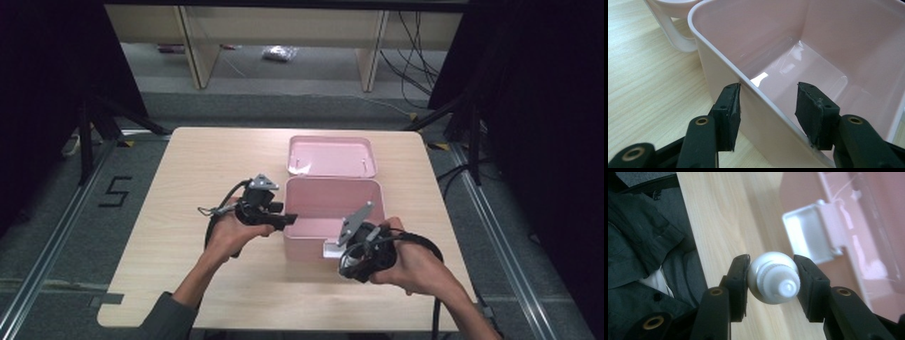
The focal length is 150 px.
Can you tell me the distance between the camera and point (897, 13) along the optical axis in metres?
0.183

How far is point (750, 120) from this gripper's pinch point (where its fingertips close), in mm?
35

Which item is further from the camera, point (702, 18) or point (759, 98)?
point (702, 18)

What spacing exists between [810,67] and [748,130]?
0.170 metres

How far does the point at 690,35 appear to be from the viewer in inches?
10.41

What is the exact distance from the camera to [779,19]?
0.753ft

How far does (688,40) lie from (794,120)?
6.94 inches

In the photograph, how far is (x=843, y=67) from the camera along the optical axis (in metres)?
0.269

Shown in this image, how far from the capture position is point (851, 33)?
23.1cm

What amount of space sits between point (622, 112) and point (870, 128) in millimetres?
246

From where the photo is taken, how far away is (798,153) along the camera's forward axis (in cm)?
9.0

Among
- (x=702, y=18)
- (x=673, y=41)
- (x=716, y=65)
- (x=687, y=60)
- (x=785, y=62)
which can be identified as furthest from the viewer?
(x=785, y=62)

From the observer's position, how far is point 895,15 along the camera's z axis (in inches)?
7.27

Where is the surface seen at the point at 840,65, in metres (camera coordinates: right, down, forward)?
(0.151, -0.033, 0.273)

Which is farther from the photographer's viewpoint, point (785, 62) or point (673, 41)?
point (785, 62)

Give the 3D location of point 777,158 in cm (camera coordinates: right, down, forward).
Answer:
(2.0, 7.1, 14.4)

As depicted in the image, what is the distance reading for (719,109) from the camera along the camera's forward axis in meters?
0.069

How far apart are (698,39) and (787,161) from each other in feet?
0.361

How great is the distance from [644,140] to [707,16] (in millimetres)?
159

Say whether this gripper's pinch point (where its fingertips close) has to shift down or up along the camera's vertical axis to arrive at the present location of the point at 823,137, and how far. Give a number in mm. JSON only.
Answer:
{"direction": "down", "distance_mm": 18}

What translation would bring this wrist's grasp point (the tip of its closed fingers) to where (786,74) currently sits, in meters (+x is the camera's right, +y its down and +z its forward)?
(0.040, -0.025, 0.142)

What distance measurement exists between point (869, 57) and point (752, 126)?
20.9cm

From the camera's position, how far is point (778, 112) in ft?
0.262

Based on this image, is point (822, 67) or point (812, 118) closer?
point (812, 118)

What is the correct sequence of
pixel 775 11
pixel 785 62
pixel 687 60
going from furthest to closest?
pixel 785 62 → pixel 687 60 → pixel 775 11

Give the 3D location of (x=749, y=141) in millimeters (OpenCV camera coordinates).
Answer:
(-9, 73, 194)

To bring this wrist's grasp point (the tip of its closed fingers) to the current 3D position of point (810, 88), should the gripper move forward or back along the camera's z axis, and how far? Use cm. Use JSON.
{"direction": "back", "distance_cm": 2.5}
